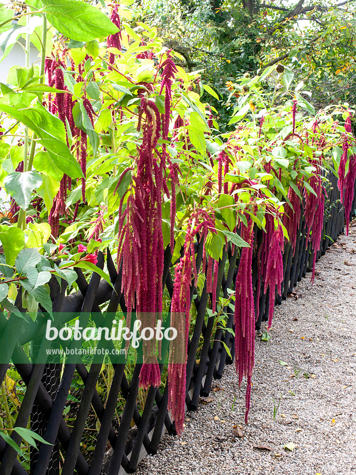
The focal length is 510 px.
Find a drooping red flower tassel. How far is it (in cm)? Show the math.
Location: (245, 315)
Edge pixels: (245, 421), (251, 219)
Apparent size = sqrt((251 - 245)^2 + (421 - 219)^2) = 202 px
Actual size: about 56.0 cm
Distance = focal length * actual size / apparent size = 510 * 56.0 / 202 = 141.4 cm
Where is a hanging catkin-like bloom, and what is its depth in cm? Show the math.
Location: (143, 238)
Edge pixels: (143, 98), (143, 385)
Apparent size = 385 - 98 = 287 px
Actual size: about 55.7 cm
Distance = focal length * actual size / apparent size = 510 * 55.7 / 287 = 99.0 cm
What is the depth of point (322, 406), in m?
1.896
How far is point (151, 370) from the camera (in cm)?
106.7
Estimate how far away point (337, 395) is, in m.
1.978
